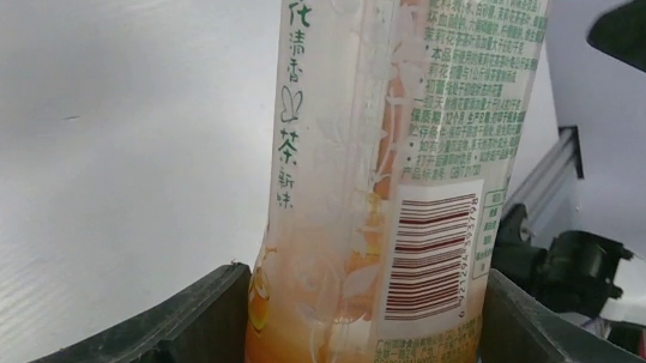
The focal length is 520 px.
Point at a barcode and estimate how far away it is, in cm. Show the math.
Pixel: (427, 288)
Opposite edges: (422, 318), (440, 199)
Span in the image = sqrt((440 - 422)^2 + (318 - 199)^2) = 120 px
True span: about 2.6 cm
Distance from the camera = focal length * true span / span in the image = 520 * 2.6 / 120 = 11.3 cm
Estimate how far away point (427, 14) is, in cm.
9.0
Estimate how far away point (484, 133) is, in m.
0.105
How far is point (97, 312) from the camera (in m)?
0.293
